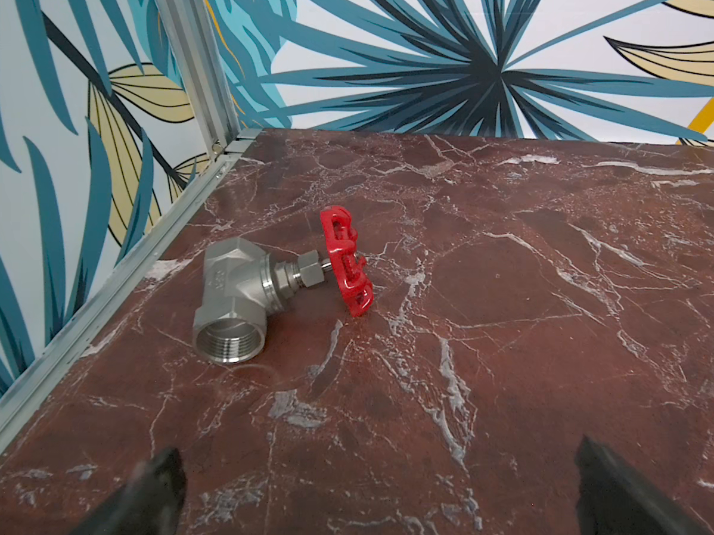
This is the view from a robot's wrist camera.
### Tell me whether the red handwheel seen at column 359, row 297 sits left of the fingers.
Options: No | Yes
Yes

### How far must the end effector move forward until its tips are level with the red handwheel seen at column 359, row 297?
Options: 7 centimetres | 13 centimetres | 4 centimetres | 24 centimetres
13 centimetres

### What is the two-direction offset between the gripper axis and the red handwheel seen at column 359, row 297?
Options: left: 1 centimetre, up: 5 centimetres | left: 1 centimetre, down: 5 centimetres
left: 1 centimetre, down: 5 centimetres

